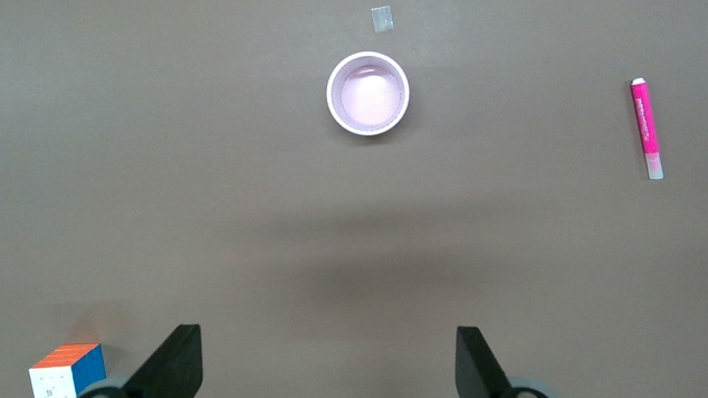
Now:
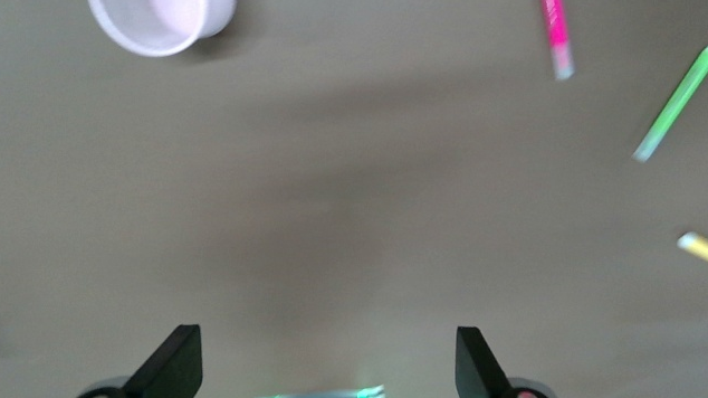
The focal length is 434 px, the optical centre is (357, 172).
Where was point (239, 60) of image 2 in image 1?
[398, 145]
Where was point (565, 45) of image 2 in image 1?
[656, 155]
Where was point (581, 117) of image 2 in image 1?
[670, 213]
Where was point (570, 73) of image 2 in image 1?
[660, 176]
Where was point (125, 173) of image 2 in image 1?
[288, 227]
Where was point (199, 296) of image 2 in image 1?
[323, 345]
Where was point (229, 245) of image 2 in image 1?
[360, 299]
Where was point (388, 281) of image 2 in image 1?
[494, 347]
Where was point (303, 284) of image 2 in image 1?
[418, 343]
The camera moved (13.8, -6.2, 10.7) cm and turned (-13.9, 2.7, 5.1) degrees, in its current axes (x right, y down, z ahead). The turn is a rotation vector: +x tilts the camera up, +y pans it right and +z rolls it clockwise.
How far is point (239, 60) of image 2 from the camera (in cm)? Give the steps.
In image 1: (398, 145)
Lens distortion: small
With the camera's turn undone = (398, 145) rotated by (13.9, -2.7, -5.1) degrees = (371, 33)
Parallax in x = 371 - 239 = 132 px
Pixels from centre = 371 - 357 = 14 px
Depth = (focal length * move right - pixels from centre * move ahead) / parallax = (434 * 13.8 - 14 * 10.7) / 132 = (5989.2 - 149.8) / 132 = 5839.4 / 132 = 44.2 cm
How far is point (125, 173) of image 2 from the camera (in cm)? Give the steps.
In image 1: (288, 227)
Lens distortion: small
With the camera's turn undone = (288, 227) rotated by (13.9, -2.7, -5.1) degrees = (268, 128)
Parallax in x = 268 - 125 = 143 px
Pixels from centre = 268 - 357 = -89 px
Depth = (focal length * move right - pixels from centre * move ahead) / parallax = (434 * 13.8 - (-89) * 10.7) / 143 = (5989.2 - (-952.3)) / 143 = 6941.5 / 143 = 48.5 cm
